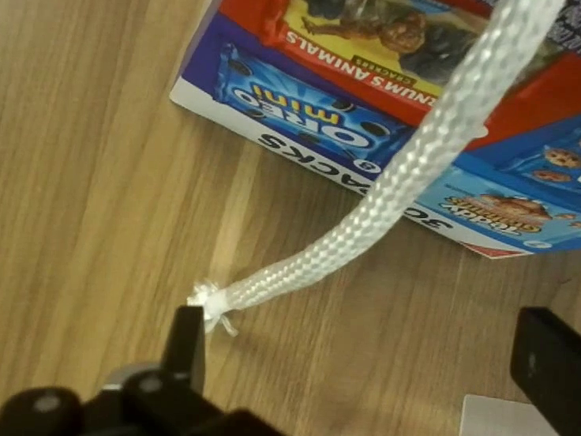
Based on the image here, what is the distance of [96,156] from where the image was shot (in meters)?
0.313

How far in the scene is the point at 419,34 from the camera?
18.6 centimetres

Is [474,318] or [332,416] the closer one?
[332,416]

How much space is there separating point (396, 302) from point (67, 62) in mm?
245

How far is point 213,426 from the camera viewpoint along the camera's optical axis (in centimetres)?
9.2

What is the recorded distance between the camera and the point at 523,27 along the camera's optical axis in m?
0.133

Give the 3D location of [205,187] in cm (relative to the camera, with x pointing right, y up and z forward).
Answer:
(-5.0, 1.8, 33.6)

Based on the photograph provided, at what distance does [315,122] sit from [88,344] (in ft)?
0.546

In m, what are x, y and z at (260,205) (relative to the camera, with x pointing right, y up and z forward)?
(-0.018, 0.007, 0.348)

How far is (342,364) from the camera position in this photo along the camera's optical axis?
35.9cm

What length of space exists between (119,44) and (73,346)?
6.63 inches

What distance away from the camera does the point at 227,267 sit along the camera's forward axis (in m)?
0.336

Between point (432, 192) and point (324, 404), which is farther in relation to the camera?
point (324, 404)

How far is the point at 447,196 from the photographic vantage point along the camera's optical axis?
311 mm

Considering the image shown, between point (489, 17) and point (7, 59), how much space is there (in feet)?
0.797

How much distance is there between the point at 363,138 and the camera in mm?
276

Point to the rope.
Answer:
[447, 121]

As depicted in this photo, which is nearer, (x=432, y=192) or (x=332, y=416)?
(x=432, y=192)
